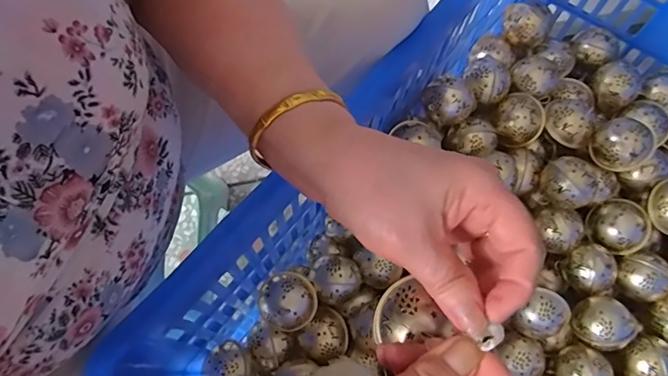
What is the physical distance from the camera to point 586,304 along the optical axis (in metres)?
0.51

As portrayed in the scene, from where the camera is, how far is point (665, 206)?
50.2 cm

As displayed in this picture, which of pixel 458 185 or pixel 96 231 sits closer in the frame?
pixel 458 185

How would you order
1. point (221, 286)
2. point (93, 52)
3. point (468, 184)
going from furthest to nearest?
1. point (221, 286)
2. point (468, 184)
3. point (93, 52)

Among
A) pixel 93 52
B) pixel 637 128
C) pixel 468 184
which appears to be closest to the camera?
pixel 93 52

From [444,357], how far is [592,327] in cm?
36.3

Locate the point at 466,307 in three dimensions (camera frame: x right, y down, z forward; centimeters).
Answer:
(6.1, 5.5, 21.9)

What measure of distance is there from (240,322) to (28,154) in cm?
37.4

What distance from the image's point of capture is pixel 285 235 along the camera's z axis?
44.7 centimetres

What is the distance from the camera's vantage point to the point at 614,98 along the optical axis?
1.845ft

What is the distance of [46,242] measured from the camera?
0.623 feet

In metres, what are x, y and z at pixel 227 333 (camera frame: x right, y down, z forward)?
(-0.112, 0.153, 0.496)

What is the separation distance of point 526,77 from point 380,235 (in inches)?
16.39

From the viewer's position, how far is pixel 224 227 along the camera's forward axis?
343 millimetres

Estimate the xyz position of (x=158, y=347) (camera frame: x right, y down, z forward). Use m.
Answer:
(-0.136, 0.123, 0.363)

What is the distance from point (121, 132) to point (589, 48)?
0.57 m

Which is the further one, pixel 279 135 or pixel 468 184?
pixel 279 135

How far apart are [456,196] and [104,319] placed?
0.714ft

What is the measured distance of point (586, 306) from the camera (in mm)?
511

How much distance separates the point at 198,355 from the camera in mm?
465

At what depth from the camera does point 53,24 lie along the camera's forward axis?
0.560 feet

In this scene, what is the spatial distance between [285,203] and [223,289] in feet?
0.29

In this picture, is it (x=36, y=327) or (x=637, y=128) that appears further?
(x=637, y=128)
